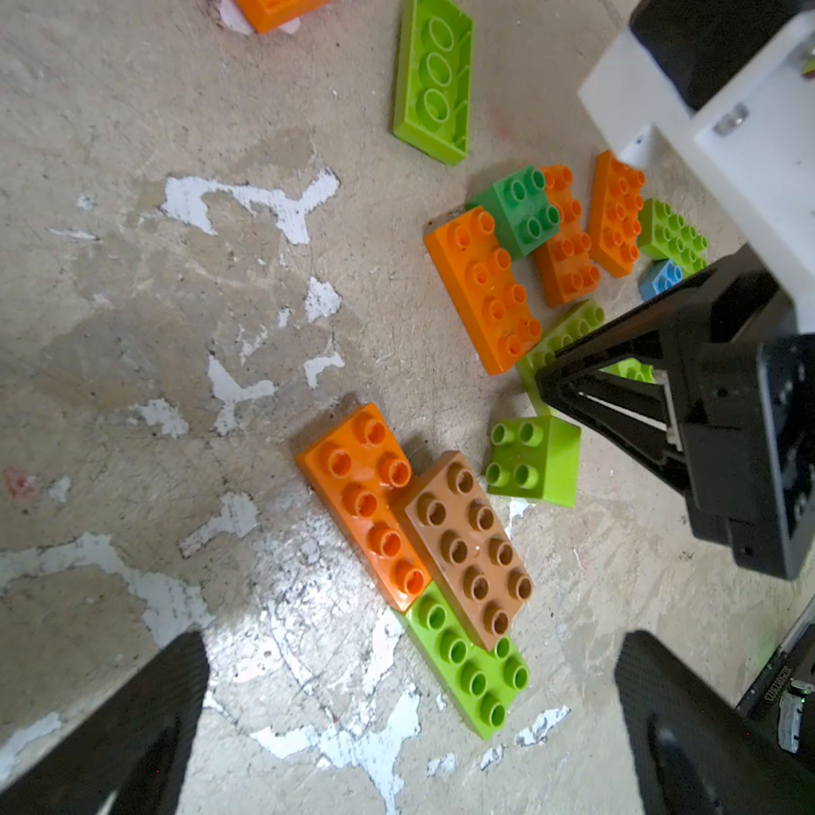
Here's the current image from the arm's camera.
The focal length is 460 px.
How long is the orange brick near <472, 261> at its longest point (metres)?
About 0.062m.
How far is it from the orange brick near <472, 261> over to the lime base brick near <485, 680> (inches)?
roughly 6.2in
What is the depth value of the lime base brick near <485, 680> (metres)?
The camera is 0.173m from the lime base brick near <485, 680>.
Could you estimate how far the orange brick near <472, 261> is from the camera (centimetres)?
19.5cm.
